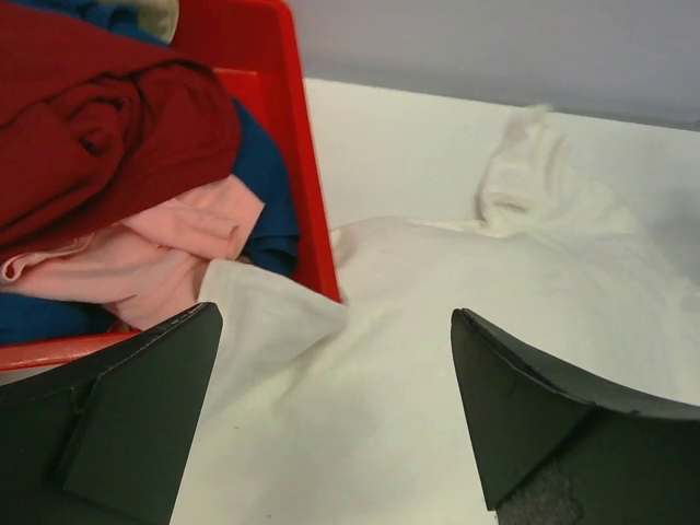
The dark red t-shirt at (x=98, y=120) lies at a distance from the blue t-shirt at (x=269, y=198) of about 11.8 cm.
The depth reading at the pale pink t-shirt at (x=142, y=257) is 25.7 cm.
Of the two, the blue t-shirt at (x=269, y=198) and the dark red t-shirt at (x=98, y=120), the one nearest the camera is the dark red t-shirt.
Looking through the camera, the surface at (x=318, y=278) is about 29.6 cm away.
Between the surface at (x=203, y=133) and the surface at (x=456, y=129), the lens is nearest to the surface at (x=203, y=133).
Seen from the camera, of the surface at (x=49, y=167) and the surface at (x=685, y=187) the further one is the surface at (x=685, y=187).
